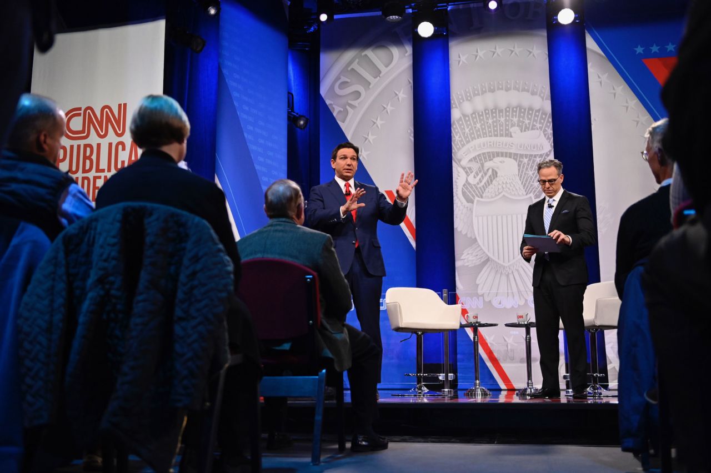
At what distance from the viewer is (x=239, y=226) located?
690cm

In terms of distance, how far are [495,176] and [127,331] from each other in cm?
634

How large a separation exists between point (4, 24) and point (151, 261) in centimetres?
70

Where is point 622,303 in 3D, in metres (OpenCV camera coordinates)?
(1.06, 0.27, 2.61)

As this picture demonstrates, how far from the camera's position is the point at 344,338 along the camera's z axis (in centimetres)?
303

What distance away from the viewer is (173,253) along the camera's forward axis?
166 centimetres

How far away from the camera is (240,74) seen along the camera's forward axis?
23.4ft

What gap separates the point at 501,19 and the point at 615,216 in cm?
266

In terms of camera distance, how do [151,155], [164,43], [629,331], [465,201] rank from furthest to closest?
[465,201], [164,43], [629,331], [151,155]

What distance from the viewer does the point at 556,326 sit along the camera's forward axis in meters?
4.96

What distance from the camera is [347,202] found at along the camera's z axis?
4.52 meters

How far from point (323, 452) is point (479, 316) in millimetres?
4203

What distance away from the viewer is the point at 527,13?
302 inches

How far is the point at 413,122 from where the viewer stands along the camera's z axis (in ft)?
25.5

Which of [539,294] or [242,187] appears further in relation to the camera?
[242,187]

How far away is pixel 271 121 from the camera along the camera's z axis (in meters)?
7.54

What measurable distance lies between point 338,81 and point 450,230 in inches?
92.5

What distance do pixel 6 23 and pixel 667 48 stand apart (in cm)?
765

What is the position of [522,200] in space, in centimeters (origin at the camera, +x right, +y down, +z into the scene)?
(188, -40, 734)

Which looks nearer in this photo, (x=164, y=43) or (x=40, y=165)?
(x=40, y=165)

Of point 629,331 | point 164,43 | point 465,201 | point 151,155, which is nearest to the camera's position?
point 151,155

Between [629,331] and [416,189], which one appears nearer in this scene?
[629,331]

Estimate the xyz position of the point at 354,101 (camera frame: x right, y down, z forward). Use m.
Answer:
(-0.02, -1.65, 8.00)
